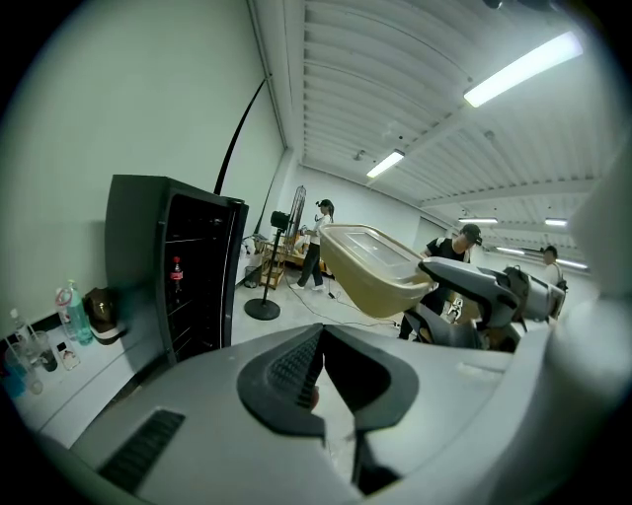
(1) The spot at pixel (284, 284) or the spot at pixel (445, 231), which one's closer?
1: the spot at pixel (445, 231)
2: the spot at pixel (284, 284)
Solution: 2
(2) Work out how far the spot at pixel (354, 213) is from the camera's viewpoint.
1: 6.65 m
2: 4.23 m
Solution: 2
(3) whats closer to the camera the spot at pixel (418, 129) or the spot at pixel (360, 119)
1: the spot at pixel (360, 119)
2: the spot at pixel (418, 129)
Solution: 2
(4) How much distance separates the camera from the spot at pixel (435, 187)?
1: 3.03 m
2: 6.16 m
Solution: 1
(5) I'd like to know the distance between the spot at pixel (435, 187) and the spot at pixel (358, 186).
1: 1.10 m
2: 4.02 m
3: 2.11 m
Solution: 3
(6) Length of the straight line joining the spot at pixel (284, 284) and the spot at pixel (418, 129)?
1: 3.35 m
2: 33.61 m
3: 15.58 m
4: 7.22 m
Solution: 1
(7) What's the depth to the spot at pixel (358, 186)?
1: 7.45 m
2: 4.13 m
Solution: 2
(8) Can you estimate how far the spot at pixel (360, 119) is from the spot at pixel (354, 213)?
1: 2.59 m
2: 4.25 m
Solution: 1
